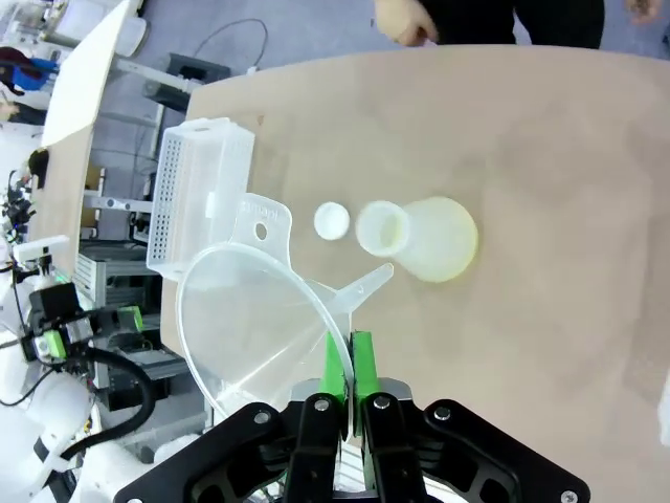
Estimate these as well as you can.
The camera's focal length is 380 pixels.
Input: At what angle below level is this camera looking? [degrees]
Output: approximately 56°
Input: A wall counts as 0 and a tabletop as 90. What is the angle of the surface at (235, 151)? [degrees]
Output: approximately 5°
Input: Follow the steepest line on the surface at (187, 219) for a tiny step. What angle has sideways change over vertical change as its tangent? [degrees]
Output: approximately 80°
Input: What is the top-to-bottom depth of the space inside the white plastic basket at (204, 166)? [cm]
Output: approximately 7.2 centimeters
